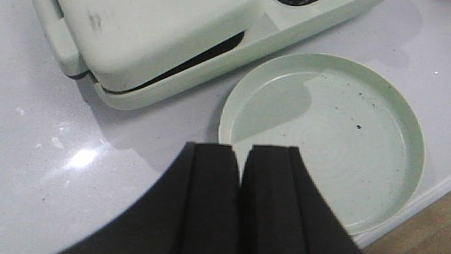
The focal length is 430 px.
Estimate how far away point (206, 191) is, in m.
0.09
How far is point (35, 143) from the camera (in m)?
0.41
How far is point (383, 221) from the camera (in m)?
0.35
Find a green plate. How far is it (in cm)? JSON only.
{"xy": [324, 105], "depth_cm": 43.2}
